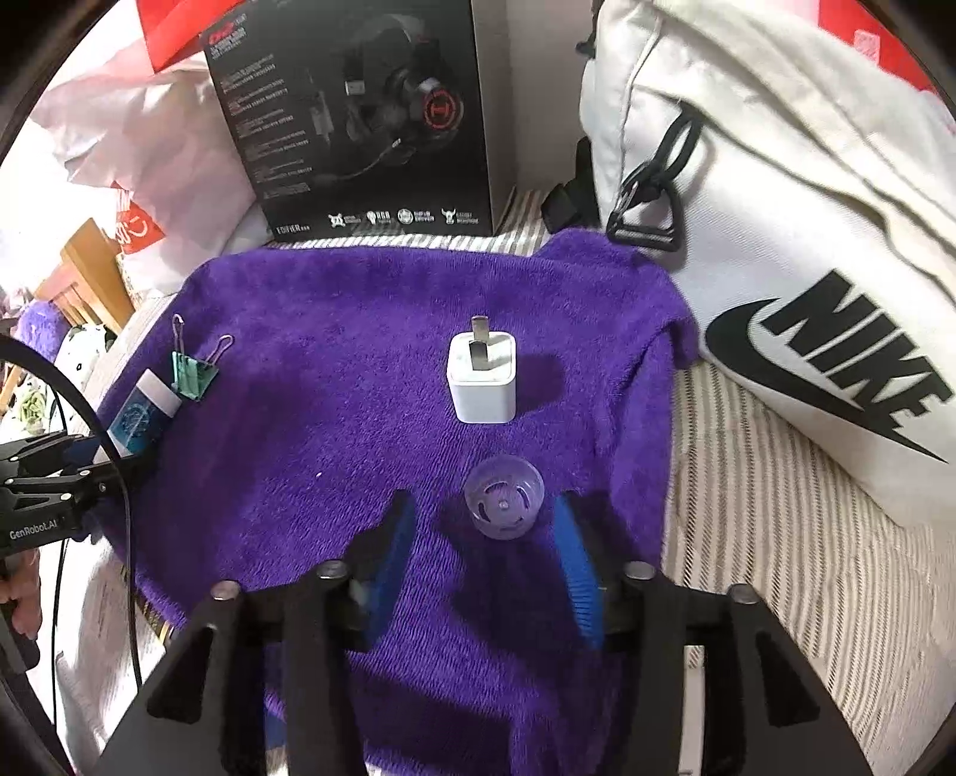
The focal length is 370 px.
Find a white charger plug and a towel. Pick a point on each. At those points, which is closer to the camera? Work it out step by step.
White charger plug: at (483, 359), depth ~ 13.7 cm
Towel: at (327, 410), depth ~ 16.9 cm
Compare the depths: 13.7 < 16.9
Closer: white charger plug
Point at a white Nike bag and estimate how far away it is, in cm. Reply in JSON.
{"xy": [791, 327], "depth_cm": 10.5}
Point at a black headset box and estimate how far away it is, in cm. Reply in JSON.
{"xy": [370, 114], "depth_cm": 17.2}
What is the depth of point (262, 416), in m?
0.170
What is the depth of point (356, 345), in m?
0.190
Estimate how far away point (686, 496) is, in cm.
13.6
